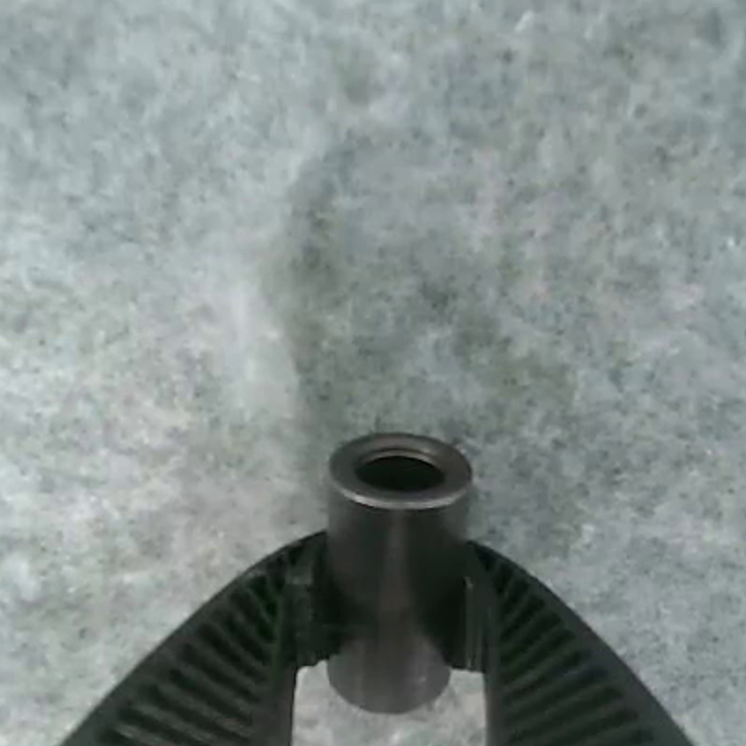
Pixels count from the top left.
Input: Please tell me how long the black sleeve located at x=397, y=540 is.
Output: 1.6 in.
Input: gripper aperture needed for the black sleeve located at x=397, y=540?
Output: 0.7 in.
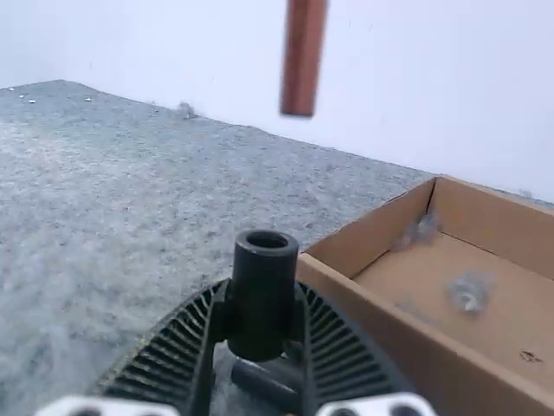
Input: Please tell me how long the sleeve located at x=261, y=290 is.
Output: 1.5 in.
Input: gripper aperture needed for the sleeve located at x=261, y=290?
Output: 0.8 in.
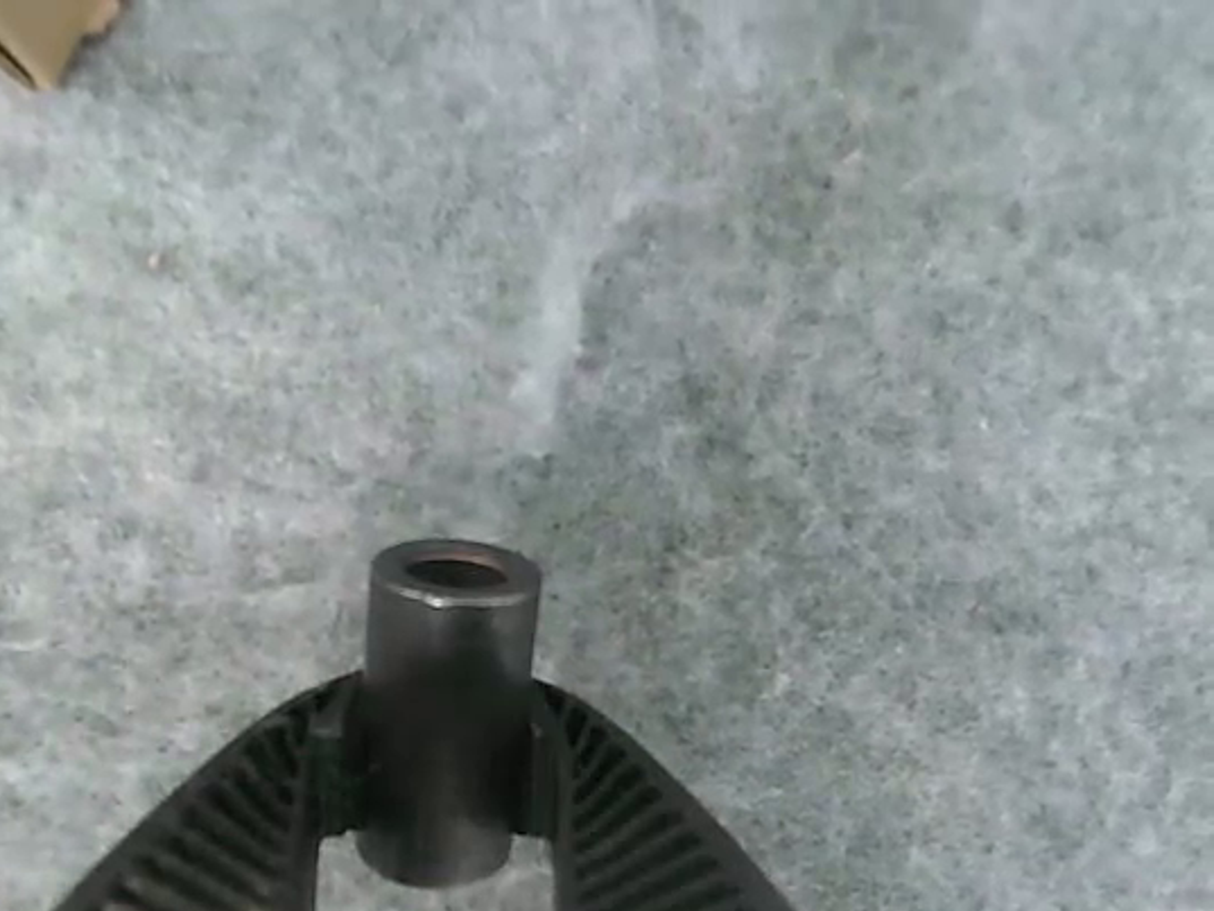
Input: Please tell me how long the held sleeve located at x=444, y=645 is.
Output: 1.6 in.
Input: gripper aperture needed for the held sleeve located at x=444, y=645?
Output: 0.8 in.
